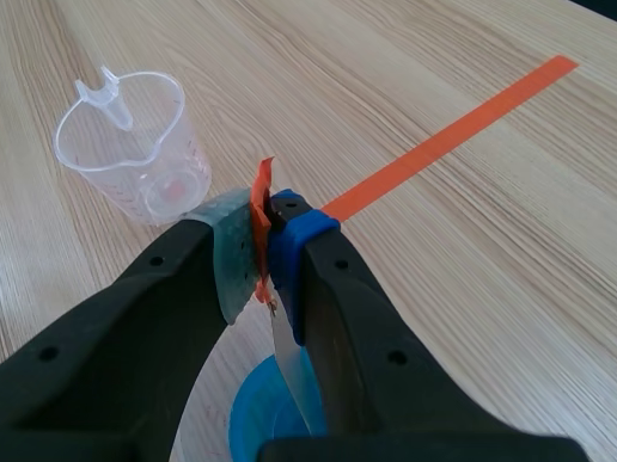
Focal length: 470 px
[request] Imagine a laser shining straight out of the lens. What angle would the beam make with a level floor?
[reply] 58°
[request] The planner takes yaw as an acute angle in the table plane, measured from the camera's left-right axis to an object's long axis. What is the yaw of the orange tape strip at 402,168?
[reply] 32°
